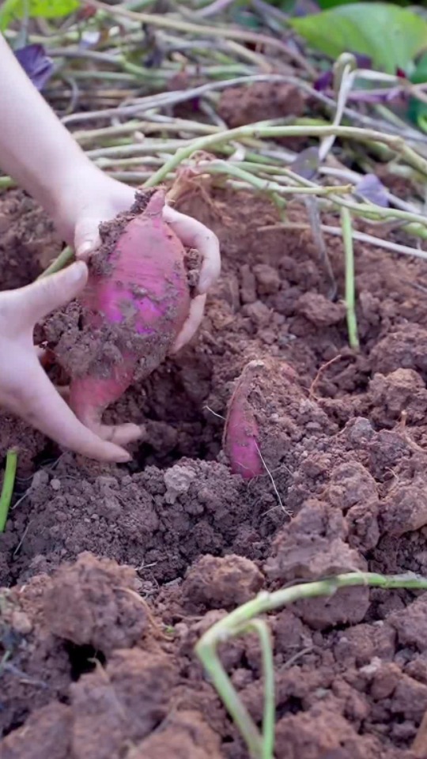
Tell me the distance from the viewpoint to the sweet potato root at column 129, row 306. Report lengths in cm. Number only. 89.3
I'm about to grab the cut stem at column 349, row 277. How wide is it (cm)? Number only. 0.6
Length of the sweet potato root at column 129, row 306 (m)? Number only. 0.168
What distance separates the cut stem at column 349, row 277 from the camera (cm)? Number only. 104.7
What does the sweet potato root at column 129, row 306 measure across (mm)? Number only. 70
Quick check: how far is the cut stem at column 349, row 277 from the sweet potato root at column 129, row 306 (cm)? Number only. 22.7
